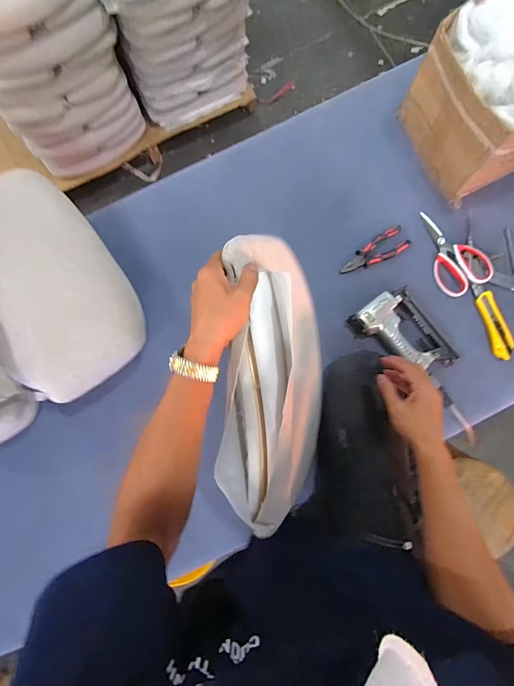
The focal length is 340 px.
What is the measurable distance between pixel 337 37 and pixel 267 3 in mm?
428

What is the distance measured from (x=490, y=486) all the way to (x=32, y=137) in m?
1.91

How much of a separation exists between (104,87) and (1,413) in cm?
120.7

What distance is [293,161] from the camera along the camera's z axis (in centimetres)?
73.1

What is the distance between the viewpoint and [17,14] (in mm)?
922

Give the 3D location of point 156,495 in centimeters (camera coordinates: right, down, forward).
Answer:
(-10.2, 15.3, 33.9)

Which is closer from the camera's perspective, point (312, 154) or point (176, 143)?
point (312, 154)

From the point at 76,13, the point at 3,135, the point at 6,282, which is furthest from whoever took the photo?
the point at 3,135

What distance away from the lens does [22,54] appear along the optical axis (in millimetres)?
1011

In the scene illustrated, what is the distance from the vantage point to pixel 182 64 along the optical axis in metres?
1.23

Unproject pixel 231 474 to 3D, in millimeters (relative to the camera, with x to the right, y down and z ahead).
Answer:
(-36, 191, 490)

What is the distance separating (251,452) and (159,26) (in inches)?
52.84

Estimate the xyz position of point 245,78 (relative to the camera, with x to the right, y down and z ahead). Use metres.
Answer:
(-0.050, -1.112, 1.416)

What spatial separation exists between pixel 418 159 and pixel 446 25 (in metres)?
0.21

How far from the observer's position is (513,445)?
133.0 centimetres

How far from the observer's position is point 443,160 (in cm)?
67.0

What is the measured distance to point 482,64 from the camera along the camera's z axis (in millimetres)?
551

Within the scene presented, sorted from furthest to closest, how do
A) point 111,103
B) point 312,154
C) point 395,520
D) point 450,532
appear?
point 111,103 > point 312,154 > point 395,520 > point 450,532

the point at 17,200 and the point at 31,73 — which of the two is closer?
the point at 17,200

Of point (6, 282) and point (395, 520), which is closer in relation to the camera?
point (395, 520)

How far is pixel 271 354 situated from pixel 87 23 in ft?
4.09

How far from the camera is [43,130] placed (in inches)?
49.12

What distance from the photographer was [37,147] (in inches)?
51.32
